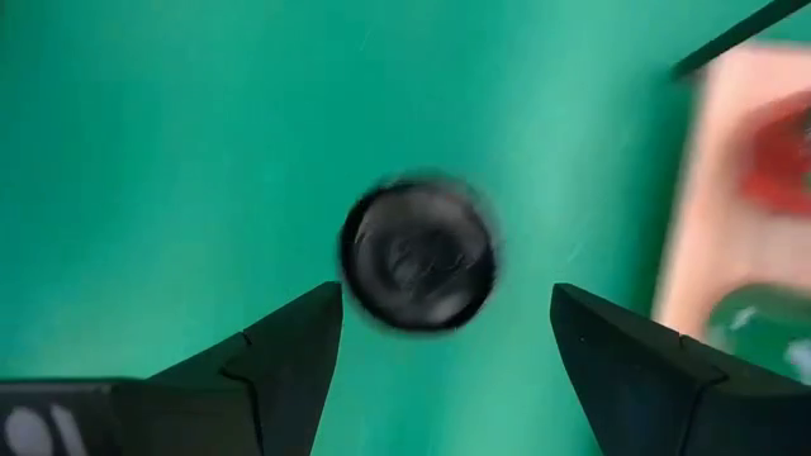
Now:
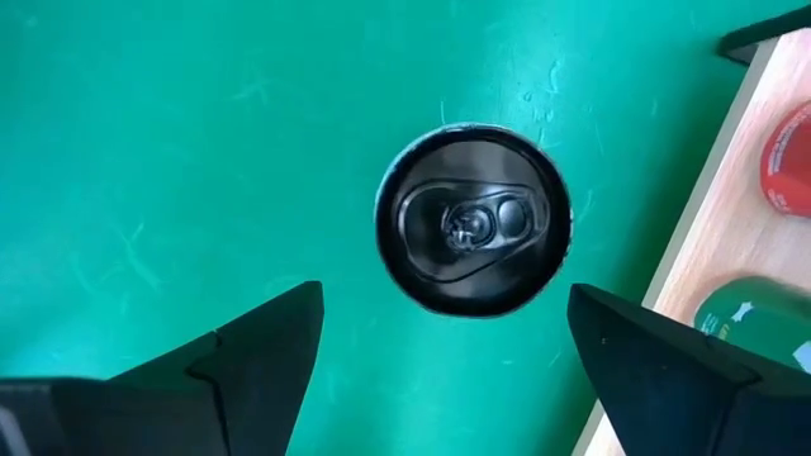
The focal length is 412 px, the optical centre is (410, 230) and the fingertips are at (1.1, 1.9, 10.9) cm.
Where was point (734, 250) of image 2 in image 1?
[733, 259]
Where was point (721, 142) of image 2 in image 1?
[687, 159]
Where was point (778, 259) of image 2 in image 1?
[782, 262]
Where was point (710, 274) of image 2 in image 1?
[714, 284]
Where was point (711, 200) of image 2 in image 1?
[695, 214]
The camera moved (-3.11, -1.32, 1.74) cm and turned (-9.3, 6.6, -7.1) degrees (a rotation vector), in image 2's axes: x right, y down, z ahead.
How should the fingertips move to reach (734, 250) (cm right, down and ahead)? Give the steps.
In image 1: (733, 259)
Lens distortion: small
Corrected for the turn = (733, 259) rotated by (9.3, -6.6, 7.1) degrees = (660, 226)
Shift in x = 660 - 734 = -74 px
Pixels from centre = 660 - 410 = 250 px
Depth = (focal length * move right - pixels from centre * move ahead) / shift = (412 * (-3.11) - 250 * 1.74) / (-74) = (-1281.32 - 435) / (-74) = -1716.32 / (-74) = 23.2 cm
Right of the camera ≈ 18.5 cm
Down from the camera ≈ 1.1 cm
Offset = (right, down, depth) - fingertips = (18.5, 1.1, 23.2) - (1.1, 1.9, 10.9) = (17.4, -0.8, 12.3) cm
Is that point where the fingertips would close? no
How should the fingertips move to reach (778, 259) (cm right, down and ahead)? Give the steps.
In image 1: (782, 262)
Lens distortion: small
Corrected for the turn = (782, 262) rotated by (9.3, -6.6, 7.1) degrees = (699, 234)
Shift in x = 699 - 778 = -79 px
Pixels from centre = 699 - 410 = 289 px
Depth = (focal length * move right - pixels from centre * move ahead) / shift = (412 * (-3.11) - 289 * 1.74) / (-79) = (-1281.32 - 502.86) / (-79) = -1784.18 / (-79) = 22.6 cm
Right of the camera ≈ 20.5 cm
Down from the camera ≈ 1.6 cm
Offset = (right, down, depth) - fingertips = (20.5, 1.6, 22.6) - (1.1, 1.9, 10.9) = (19.4, -0.3, 11.7) cm
Is that point where the fingertips would close? no
